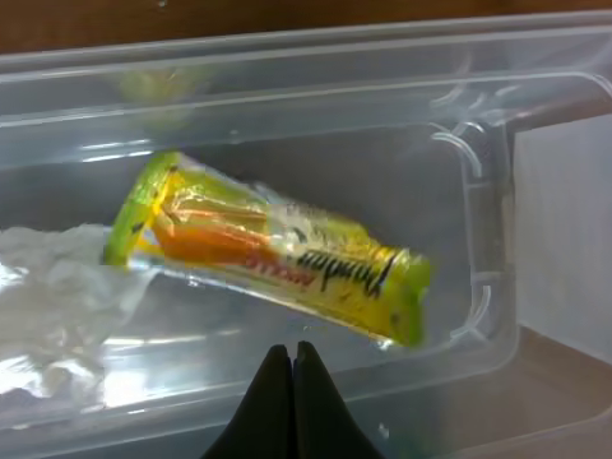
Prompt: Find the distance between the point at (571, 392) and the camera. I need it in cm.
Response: Approximately 23.1 centimeters.

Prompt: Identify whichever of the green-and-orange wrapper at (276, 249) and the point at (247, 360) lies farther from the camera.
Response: The farther one is the point at (247, 360).

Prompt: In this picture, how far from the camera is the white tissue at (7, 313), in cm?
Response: 13.3 centimeters or so.

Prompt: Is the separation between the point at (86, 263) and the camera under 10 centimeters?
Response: no

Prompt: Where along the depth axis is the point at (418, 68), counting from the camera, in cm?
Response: 19.4 centimeters or so.

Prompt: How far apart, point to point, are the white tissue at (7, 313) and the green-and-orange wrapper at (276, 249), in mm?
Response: My estimate is 95 millimeters.

